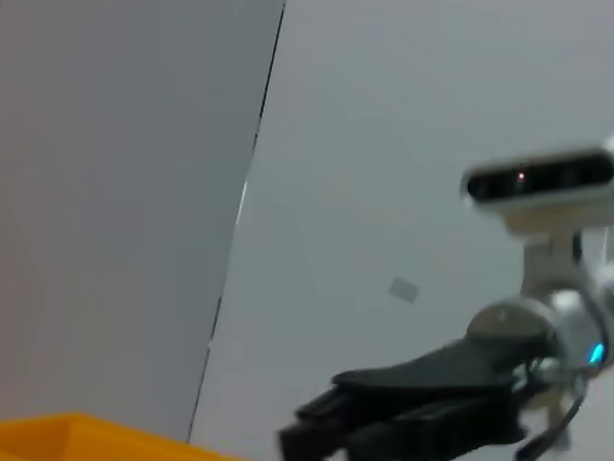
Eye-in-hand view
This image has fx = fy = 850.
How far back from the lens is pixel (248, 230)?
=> Roughly 0.968 m.
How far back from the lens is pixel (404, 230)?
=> Roughly 0.935 m.
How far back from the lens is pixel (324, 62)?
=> Roughly 0.970 m.
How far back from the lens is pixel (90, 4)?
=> Roughly 0.677 m.
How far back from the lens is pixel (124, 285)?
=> Roughly 0.783 m.
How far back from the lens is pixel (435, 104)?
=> Roughly 0.942 m.
